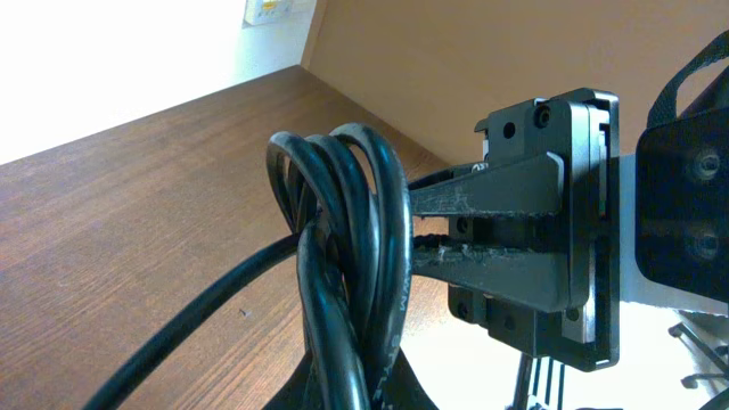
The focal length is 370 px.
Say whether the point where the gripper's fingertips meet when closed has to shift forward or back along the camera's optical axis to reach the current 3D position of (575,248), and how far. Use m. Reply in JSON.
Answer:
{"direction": "forward", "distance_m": 0.028}

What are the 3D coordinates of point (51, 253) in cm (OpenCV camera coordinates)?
(-36.6, 5.6, 42.7)

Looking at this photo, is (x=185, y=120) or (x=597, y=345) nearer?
(x=597, y=345)

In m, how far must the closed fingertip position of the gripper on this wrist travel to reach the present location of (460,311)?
0.097

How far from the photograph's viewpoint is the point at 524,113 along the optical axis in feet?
0.457

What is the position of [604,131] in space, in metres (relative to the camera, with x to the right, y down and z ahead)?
(0.086, -0.027, 0.132)

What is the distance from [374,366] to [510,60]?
2.650 feet

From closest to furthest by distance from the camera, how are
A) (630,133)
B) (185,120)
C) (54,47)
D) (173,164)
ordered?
(54,47), (173,164), (185,120), (630,133)

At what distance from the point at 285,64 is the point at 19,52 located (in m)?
0.555

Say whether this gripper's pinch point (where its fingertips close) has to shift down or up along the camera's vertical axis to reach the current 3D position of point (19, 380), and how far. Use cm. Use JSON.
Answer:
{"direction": "down", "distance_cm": 13.0}

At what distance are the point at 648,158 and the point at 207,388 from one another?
0.435 m

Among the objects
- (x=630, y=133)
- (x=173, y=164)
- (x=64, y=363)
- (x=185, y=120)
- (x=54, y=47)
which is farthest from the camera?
(x=630, y=133)

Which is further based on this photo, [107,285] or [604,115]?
[107,285]

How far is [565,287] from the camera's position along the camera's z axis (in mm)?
121

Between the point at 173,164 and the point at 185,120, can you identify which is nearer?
the point at 173,164

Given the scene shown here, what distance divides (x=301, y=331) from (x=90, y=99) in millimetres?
449

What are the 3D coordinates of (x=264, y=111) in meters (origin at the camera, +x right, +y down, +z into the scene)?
(-0.209, -0.197, 0.769)

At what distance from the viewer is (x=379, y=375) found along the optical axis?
6.4cm

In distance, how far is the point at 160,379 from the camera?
382 mm

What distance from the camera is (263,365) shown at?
43.0cm

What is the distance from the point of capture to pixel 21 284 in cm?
39.6

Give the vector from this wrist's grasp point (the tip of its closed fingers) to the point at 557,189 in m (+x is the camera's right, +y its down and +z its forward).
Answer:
(0.065, -0.039, 0.027)

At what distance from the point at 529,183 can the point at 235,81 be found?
2.562 feet

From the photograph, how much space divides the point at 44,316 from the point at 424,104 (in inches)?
30.12

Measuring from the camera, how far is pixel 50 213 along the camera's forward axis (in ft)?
1.504

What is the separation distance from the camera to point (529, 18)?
2.294ft

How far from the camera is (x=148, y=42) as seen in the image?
0.556 m
